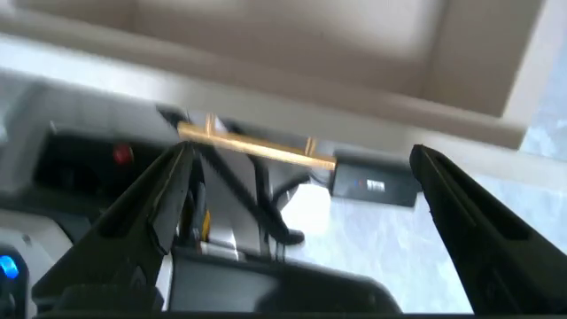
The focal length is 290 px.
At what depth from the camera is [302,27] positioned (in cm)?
31.4

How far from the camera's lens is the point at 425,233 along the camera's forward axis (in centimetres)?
75.6

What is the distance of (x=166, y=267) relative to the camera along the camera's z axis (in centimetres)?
27.9

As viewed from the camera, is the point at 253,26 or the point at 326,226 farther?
the point at 326,226

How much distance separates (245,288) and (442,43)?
322 millimetres

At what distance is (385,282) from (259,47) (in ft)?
2.410

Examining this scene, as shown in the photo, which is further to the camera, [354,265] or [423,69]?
[354,265]

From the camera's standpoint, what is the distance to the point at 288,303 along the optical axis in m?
0.278

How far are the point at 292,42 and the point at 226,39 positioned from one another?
0.073 metres

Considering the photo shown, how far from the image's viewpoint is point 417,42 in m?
0.316

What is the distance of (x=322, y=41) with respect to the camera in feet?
1.036

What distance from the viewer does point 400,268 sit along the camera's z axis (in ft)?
2.557

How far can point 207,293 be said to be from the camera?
28.2cm

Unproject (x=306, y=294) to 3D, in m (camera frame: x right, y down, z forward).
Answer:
(0.024, 0.132, 0.278)

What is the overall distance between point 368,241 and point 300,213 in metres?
0.199

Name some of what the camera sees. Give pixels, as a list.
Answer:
- gold handle [257,148]

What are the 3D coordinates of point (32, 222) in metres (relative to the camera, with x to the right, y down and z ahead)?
(-0.256, 0.066, 0.293)
